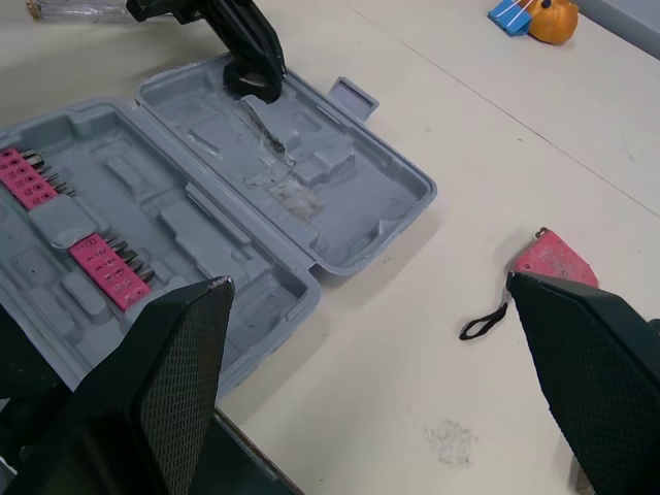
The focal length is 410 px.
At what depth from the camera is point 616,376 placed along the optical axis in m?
0.065

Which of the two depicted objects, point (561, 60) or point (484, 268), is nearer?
point (484, 268)

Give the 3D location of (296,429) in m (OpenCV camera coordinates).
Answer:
(-0.019, 0.088, 0.199)

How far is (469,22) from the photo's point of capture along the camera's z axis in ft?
1.702

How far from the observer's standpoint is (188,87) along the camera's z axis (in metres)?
0.301

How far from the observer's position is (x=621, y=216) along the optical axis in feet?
1.227

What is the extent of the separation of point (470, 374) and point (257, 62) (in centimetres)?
26.2

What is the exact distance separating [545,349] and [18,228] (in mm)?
249

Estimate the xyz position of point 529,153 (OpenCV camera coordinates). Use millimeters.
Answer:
(188, -95, 390)

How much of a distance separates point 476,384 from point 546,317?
17.5cm

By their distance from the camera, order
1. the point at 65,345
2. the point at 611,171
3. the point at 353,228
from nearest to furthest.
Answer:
1. the point at 65,345
2. the point at 353,228
3. the point at 611,171

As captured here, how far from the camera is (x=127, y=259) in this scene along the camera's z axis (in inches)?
8.34

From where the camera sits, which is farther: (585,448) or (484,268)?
(484,268)

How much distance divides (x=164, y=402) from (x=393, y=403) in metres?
0.179

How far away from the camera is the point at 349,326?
238 millimetres

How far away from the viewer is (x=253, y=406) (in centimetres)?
19.9

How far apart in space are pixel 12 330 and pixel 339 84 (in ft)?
0.865

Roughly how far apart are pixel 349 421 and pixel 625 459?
0.523ft

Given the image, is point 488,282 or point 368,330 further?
point 488,282

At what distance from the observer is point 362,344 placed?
0.767 feet

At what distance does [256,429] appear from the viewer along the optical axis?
0.193 meters

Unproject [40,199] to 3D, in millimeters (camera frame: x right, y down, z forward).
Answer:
(-157, -27, 212)

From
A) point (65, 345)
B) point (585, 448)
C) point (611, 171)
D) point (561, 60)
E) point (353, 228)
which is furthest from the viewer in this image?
point (561, 60)
